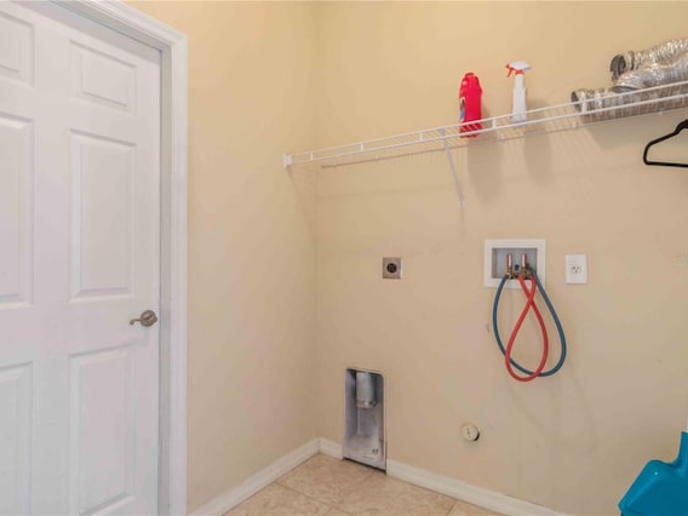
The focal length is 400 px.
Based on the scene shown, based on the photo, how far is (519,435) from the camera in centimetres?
187

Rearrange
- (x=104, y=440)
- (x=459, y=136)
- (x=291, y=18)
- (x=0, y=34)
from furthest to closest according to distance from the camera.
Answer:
(x=291, y=18)
(x=459, y=136)
(x=104, y=440)
(x=0, y=34)

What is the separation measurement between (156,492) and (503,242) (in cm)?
189

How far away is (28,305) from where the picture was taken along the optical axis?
132 centimetres

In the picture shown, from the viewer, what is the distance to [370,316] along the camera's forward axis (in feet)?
7.50

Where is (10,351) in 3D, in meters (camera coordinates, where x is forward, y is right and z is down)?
(1.28, -1.08, 0.30)

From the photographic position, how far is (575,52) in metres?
1.75

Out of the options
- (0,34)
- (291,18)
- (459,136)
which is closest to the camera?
(0,34)

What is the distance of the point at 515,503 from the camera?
1867 millimetres

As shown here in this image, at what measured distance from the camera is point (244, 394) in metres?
1.99

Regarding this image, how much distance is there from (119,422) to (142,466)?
237mm

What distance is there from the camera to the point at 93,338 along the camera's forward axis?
1488 mm

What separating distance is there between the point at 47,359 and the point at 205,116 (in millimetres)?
1146

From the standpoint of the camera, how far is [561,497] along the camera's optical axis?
1.78 metres

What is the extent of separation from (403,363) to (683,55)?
170cm

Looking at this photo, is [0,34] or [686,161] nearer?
[0,34]

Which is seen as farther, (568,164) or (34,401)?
(568,164)

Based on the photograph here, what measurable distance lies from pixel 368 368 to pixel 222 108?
156cm

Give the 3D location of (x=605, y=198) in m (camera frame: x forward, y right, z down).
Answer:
(1.70, 1.07, -0.25)

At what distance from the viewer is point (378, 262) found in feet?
7.40

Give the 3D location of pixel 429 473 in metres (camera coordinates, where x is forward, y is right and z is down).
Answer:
(2.09, 0.44, 1.10)

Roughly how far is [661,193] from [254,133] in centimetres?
178

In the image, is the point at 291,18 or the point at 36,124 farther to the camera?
the point at 291,18
